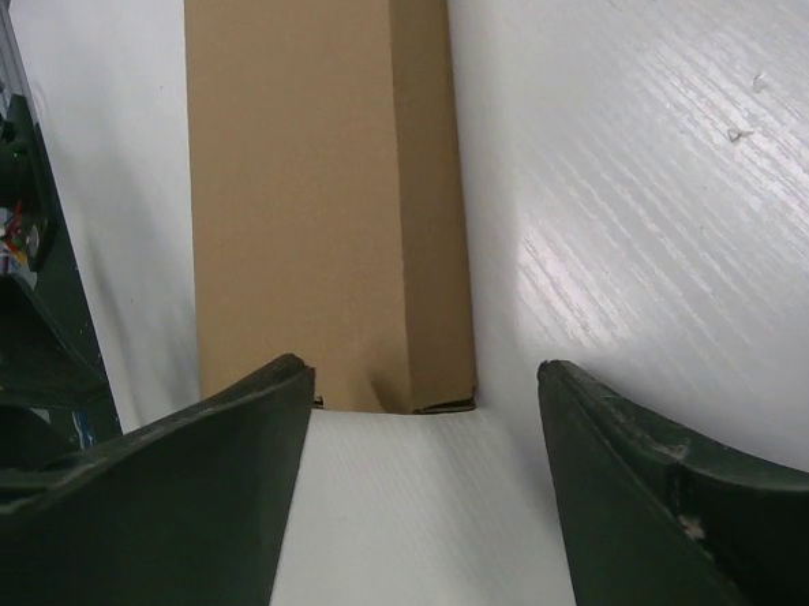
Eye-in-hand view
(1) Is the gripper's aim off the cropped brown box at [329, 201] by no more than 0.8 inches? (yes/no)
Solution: no
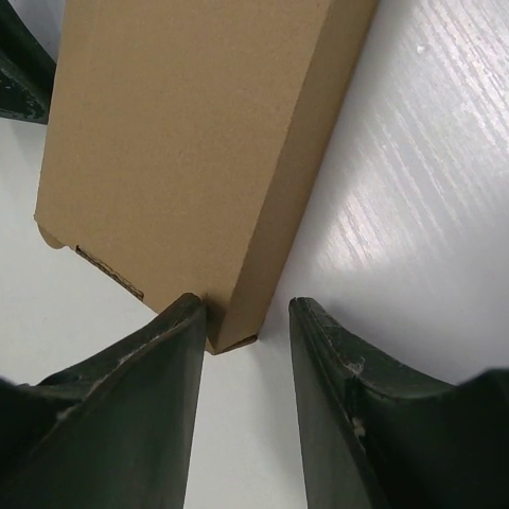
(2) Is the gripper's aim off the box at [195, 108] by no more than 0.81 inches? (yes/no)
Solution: no
